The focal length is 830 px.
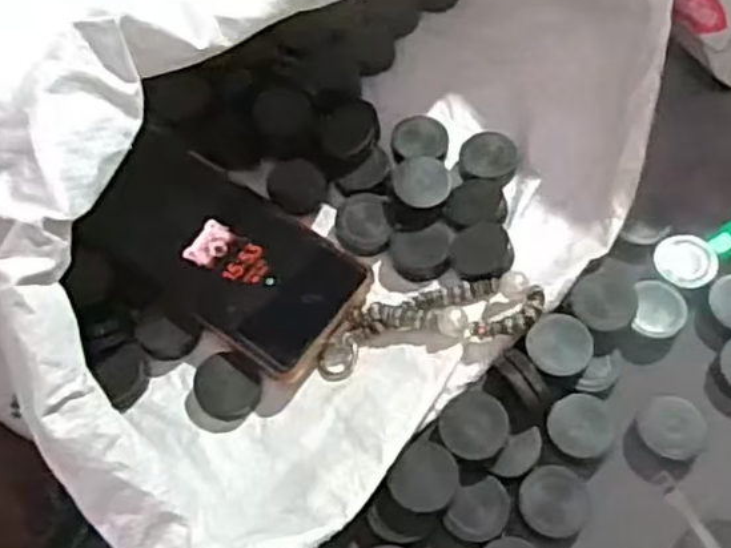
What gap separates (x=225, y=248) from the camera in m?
0.447

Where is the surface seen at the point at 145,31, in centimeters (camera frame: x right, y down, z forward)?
(-8.6, -9.5, 33.1)

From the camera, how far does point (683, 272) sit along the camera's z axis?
437 millimetres

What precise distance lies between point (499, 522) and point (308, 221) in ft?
0.632

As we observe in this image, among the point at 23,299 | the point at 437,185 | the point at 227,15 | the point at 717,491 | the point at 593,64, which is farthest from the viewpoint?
the point at 593,64

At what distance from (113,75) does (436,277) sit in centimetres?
19.9

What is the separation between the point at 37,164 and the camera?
0.300m

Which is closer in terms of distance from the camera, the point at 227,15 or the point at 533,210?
the point at 227,15

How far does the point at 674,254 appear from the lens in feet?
1.450

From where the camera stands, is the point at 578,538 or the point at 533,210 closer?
the point at 578,538

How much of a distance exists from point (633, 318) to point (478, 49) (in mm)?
211

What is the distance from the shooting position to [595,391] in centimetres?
41.3

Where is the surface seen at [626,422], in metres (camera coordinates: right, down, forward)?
(0.129, 0.073, 0.408)

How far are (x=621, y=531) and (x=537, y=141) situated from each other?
22.6 centimetres

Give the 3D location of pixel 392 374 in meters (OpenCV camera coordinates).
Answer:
(0.013, 0.050, 0.415)

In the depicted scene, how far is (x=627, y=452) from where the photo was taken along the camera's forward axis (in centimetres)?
40.0

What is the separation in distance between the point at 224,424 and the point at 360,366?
0.074 m

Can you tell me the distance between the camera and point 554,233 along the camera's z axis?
0.461m

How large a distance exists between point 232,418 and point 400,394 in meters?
0.089

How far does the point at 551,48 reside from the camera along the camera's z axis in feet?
1.729

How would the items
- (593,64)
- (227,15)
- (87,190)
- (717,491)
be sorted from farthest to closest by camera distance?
(593,64), (717,491), (227,15), (87,190)

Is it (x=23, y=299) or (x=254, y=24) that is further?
(x=254, y=24)

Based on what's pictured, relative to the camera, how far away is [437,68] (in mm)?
525
